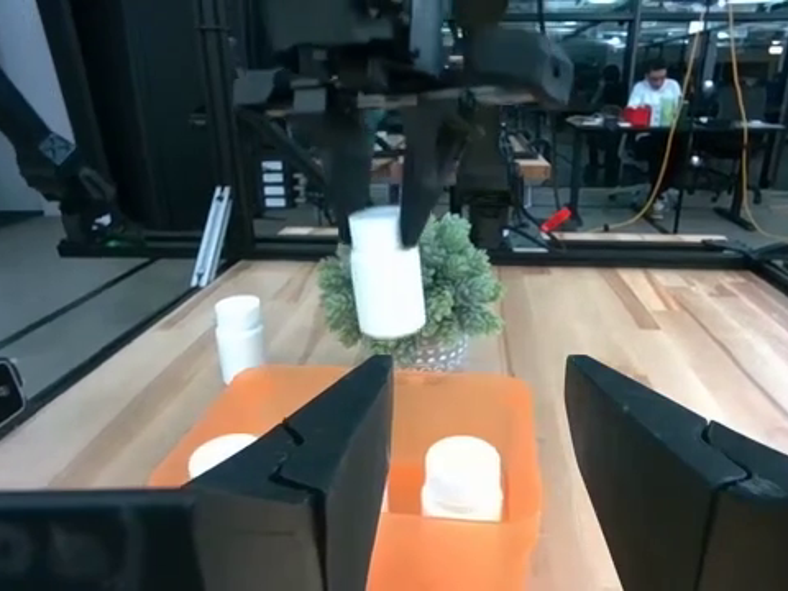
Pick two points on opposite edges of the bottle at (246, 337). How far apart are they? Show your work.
True size ≈ 3.6 cm
Endpoints: (218, 341), (263, 336)
Apparent size = √((263 - 218)² + (341 - 336)²) = 45 px
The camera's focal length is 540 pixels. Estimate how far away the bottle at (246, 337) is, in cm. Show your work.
Distance from the camera = focal length × true size / apparent size = 540 × 3.6 / 45 = 43.2 cm
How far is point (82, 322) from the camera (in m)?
2.69
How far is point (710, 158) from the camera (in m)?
3.55
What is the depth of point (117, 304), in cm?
292.0
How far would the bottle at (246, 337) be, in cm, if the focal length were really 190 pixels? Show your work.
Distance from the camera = focal length × true size / apparent size = 190 × 3.6 / 45 = 15.2 cm
